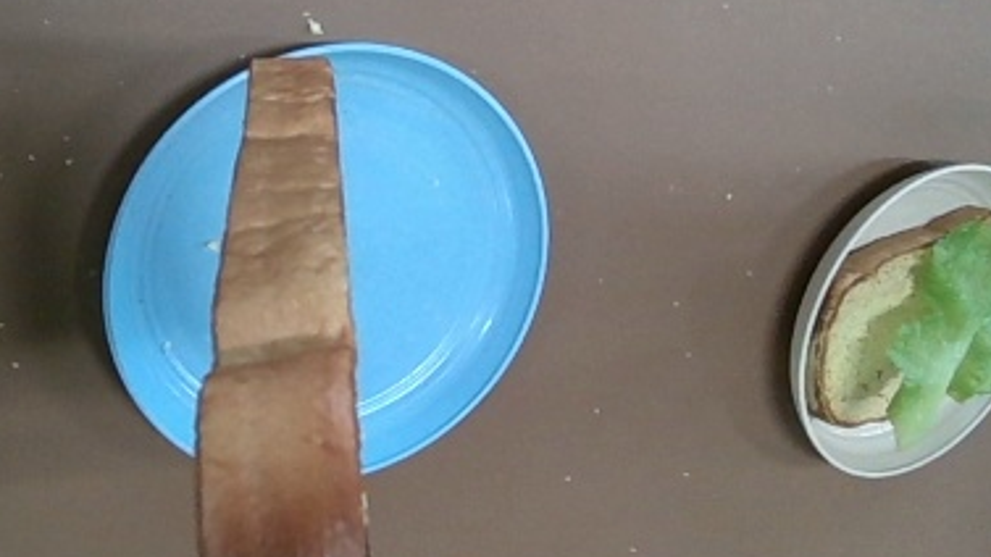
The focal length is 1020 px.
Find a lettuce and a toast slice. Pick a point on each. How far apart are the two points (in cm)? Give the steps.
Lettuce: at (971, 303), depth ≈ 57.2 cm
Toast slice: at (855, 377), depth ≈ 57.4 cm
Gap in the image plane ≈ 7.8 cm
Depth gap = 57.4 - 57.2 = 0.2 cm
Distance = sqrt(gap in the image plane^2 + depth gap^2) = sqrt(7.8^2 + 0.2^2) = 7.8 cm
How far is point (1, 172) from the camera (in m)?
0.39
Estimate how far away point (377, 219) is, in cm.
45.0
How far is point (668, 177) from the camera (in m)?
0.52
